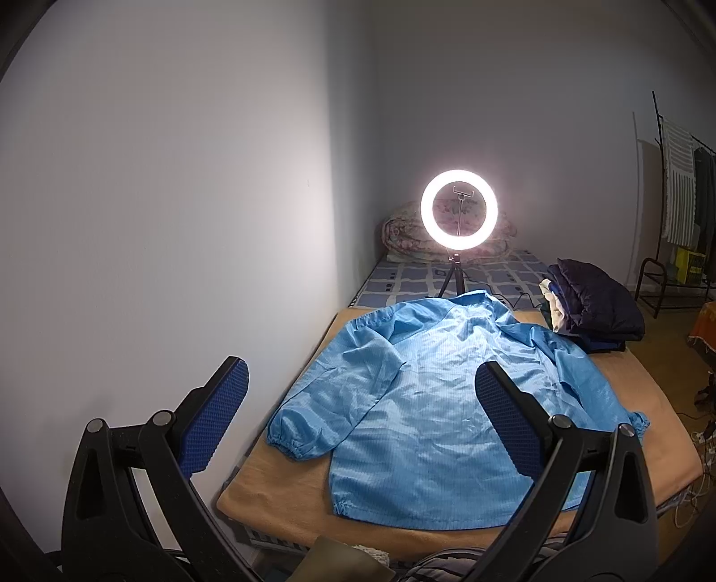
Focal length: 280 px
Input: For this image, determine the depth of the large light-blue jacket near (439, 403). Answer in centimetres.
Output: Maybe 53.4 cm.
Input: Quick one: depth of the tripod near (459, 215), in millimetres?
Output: Roughly 913 mm from the viewpoint.
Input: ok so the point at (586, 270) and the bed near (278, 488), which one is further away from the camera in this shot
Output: It would be the point at (586, 270).
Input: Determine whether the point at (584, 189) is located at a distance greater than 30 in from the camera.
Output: yes
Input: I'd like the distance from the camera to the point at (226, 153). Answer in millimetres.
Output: The camera is 366 mm from the point at (226, 153).
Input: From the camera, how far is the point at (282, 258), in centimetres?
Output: Approximately 58.0 cm.
